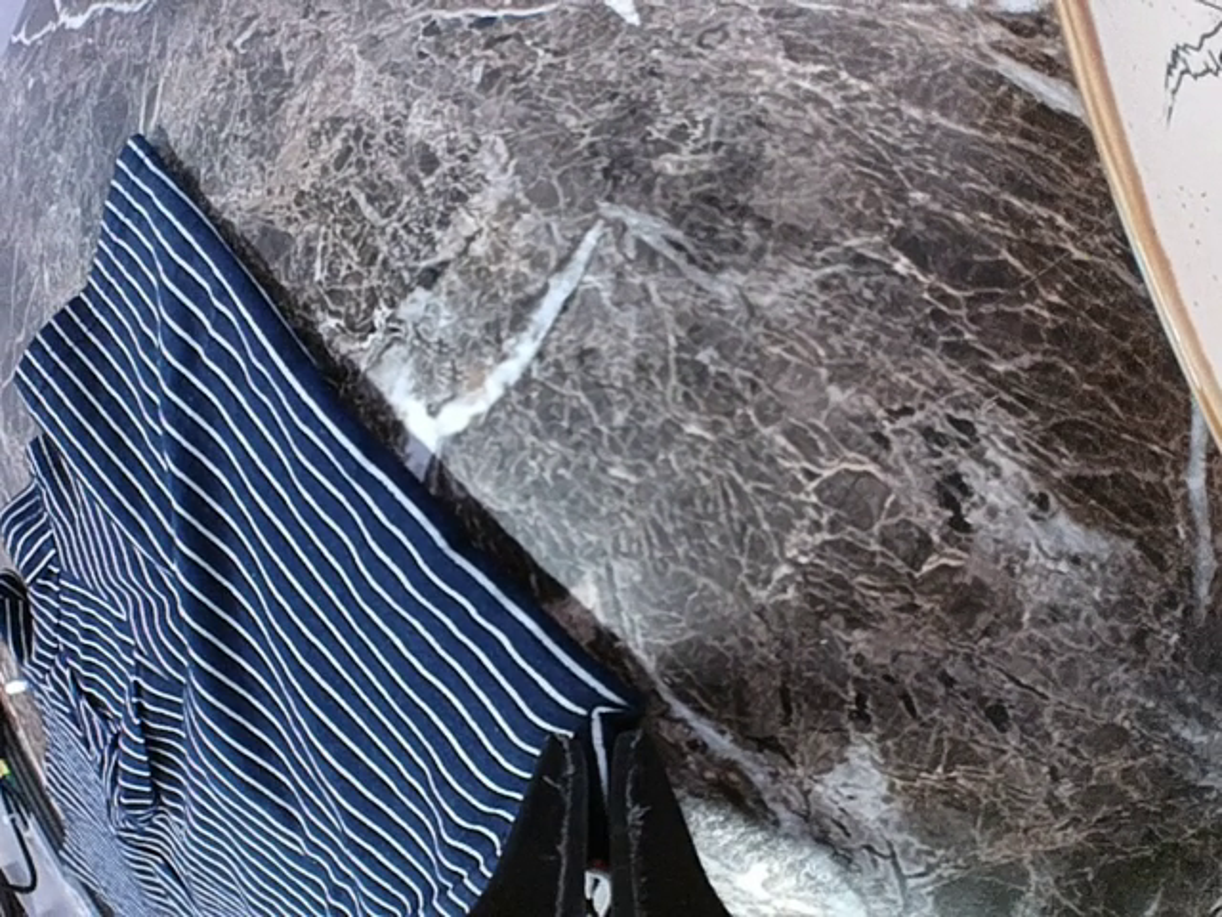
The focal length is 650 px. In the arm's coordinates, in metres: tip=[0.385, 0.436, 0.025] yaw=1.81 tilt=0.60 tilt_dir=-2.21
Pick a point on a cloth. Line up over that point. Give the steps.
Cloth: at (302, 705)
Spot straight below the gripper: (595, 790)
Gap right in the picture ≈ -0.073 m
Gap up in the picture ≈ -0.002 m
Picture right, in the arm's axes = (cos(yaw), sin(yaw)) = (cos(1.81), sin(1.81)) = (-0.237, 0.972)
Picture up, in the arm's axes = (-sin(yaw), cos(yaw)) = (-0.972, -0.237)
Move = gap right * picture right + gap up * picture up = -0.073 * (-0.237, 0.972) + (-0.002) * (-0.972, -0.237) = (0.019, -0.070) m
Goal = tip + move = (0.385, 0.436) + (0.019, -0.070) = (0.404, 0.366) m
Length of the move = sqrt(0.019^2 + (-0.070)^2) = 0.073 m
Lined up before the move (within 0.02 m)? 0.073 >= 0.02, so no
